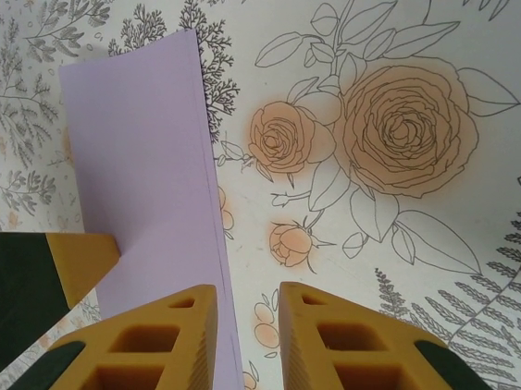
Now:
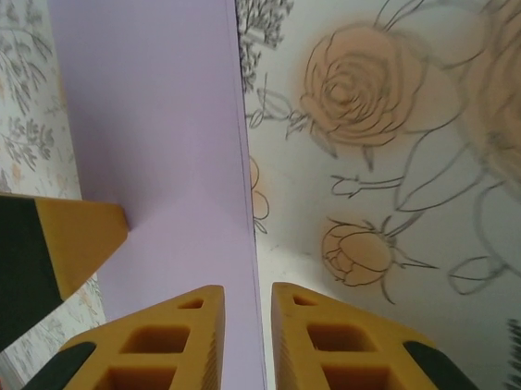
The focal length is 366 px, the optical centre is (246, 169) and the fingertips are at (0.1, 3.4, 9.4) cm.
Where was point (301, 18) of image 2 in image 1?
[245, 97]
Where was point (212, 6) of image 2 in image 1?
[188, 88]
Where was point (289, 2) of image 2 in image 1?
[237, 88]
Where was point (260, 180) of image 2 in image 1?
[226, 202]
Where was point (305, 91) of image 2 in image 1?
[251, 141]
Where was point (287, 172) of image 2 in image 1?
[244, 194]
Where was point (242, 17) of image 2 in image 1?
[209, 95]
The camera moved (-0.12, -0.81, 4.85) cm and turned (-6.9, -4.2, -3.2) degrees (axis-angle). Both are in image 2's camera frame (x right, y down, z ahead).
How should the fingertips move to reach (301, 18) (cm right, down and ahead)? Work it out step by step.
Same point in image 1: (245, 97)
Lens distortion: small
Corrected for the turn = (245, 97) rotated by (6.9, 4.2, 3.2) degrees = (278, 50)
Disparity in y = 50 - 18 = 32 px
Pixels from centre = 50 - 169 = -119 px
Depth = (focal length * move down - pixels from centre * move ahead) / disparity = (366 * (-0.81) - (-119) * 4.85) / 32 = (-296.46 - (-577.15)) / 32 = 280.69 / 32 = 8.8 cm
Right of the camera = (x - centre x) * depth / focal length = (301 - 246) * 8.8 / 366 = 1.3 cm
Down from the camera = (y - centre y) * depth / focal length = (18 - 169) * 8.8 / 366 = -3.6 cm
From the fingertips = (right, down, depth) - fingertips = (1.3, -3.6, 8.8) - (0.1, 3.4, 9.4) = (1.2, -7.0, -0.6) cm
Between the fingers? no
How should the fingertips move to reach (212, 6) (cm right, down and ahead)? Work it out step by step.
Same point in image 1: (188, 88)
Lens distortion: small
Corrected for the turn = (188, 88) rotated by (6.9, 4.2, 3.2) degrees = (220, 39)
Disparity in y = 39 - 6 = 33 px
Pixels from centre = 39 - 169 = -130 px
Depth = (focal length * move down - pixels from centre * move ahead) / disparity = (366 * (-0.81) - (-130) * 4.85) / 33 = (-296.46 - (-630.5)) / 33 = 334.04 / 33 = 10.1 cm
Right of the camera = (x - centre x) * depth / focal length = (212 - 246) * 10.1 / 366 = -0.9 cm
Down from the camera = (y - centre y) * depth / focal length = (6 - 169) * 10.1 / 366 = -4.5 cm
From the fingertips = (right, down, depth) - fingertips = (-0.9, -4.5, 10.1) - (0.1, 3.4, 9.4) = (-1.0, -7.9, 0.7) cm
Between the fingers? no
